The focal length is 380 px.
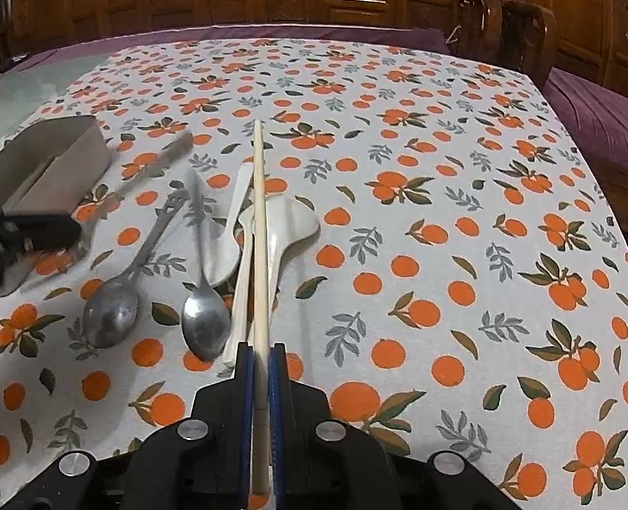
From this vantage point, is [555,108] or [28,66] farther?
[28,66]

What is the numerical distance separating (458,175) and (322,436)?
12.65 inches

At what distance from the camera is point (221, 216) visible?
29.9 cm

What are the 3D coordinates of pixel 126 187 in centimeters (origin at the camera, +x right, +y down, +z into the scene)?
(-17.8, -6.6, 32.8)

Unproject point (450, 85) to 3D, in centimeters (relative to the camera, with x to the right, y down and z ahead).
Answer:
(20.9, -24.8, 49.9)

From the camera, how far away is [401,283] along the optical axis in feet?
0.840

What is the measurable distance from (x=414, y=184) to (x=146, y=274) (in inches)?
9.35

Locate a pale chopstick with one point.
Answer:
[258, 242]

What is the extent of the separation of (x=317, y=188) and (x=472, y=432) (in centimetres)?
22.6

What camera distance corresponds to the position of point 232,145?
37.2 cm

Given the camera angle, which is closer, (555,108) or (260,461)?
(260,461)

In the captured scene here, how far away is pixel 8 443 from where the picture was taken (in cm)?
16.0

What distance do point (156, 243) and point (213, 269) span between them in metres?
0.059

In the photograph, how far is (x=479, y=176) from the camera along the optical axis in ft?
1.121

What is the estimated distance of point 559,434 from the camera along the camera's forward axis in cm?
17.9

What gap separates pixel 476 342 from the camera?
225 mm

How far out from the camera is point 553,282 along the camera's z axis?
258mm

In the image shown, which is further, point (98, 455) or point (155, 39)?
point (155, 39)
